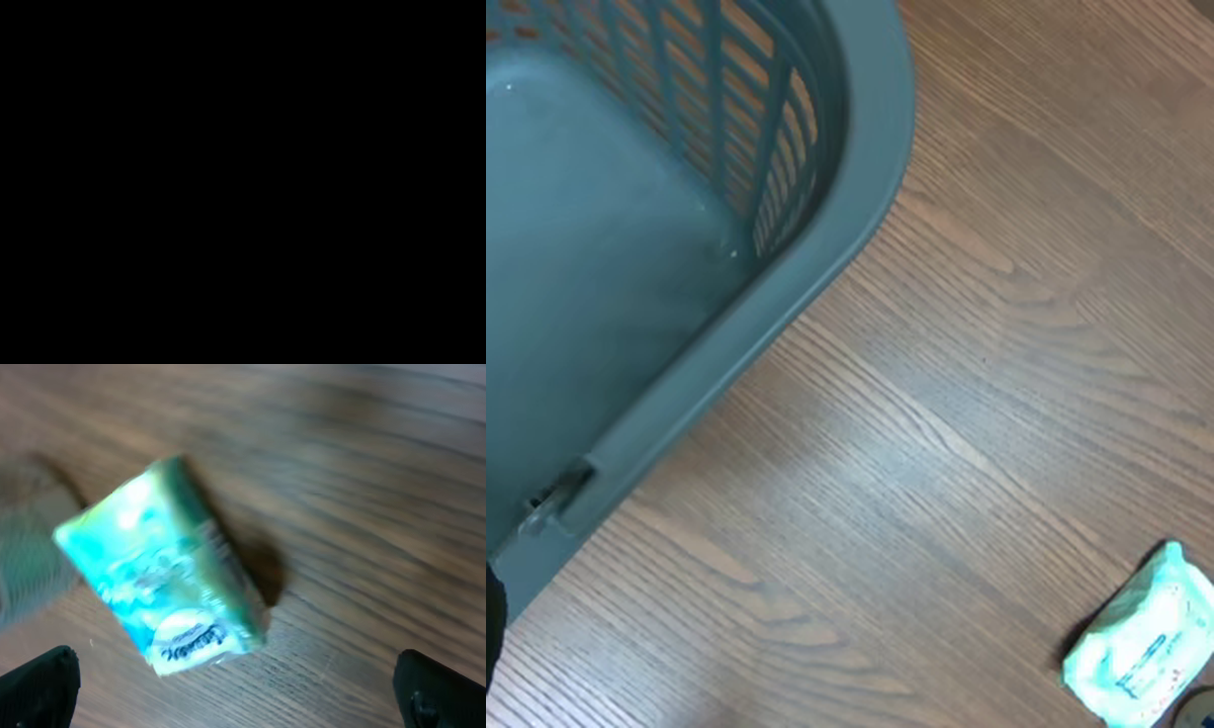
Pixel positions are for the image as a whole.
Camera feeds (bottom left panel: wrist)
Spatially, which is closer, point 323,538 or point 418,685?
point 418,685

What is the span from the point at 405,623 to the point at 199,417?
0.354ft

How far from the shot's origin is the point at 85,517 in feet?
0.372

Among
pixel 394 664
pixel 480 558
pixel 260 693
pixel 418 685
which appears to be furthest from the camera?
pixel 260 693

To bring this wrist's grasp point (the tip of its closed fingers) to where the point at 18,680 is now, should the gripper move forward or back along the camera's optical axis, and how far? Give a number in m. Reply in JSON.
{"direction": "back", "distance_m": 0.024}

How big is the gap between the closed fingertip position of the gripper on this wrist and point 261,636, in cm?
2.6

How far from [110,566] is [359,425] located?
0.097 metres

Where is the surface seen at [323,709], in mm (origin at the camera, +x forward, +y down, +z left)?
(146, 73, -36)

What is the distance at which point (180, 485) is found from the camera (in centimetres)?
11.1

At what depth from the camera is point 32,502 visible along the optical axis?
12.2 centimetres

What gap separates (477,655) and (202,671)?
0.374 ft

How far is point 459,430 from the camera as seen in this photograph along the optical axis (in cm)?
9.8

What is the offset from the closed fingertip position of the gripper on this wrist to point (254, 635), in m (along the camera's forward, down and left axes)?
(0.021, -0.003, -0.005)

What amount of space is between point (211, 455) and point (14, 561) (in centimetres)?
7.9

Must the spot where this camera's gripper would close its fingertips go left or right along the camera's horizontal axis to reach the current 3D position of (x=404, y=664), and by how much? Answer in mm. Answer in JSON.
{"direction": "right", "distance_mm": 46}

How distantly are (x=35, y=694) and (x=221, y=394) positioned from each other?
0.342 feet

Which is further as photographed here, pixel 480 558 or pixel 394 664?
pixel 394 664

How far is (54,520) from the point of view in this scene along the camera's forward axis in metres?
0.129

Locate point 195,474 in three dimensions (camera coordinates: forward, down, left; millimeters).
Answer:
(127, -28, 18)

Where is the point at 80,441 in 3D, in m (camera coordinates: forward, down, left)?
(0.138, -0.044, 0.069)

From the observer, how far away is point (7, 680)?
0.070 metres

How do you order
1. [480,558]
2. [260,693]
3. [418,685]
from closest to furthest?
[418,685], [480,558], [260,693]

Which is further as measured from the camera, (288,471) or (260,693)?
(260,693)

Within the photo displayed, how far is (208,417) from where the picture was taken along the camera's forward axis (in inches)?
4.67

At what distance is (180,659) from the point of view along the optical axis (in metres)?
0.124

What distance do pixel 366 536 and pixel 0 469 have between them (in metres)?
0.140

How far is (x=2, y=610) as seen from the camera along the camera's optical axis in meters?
0.112
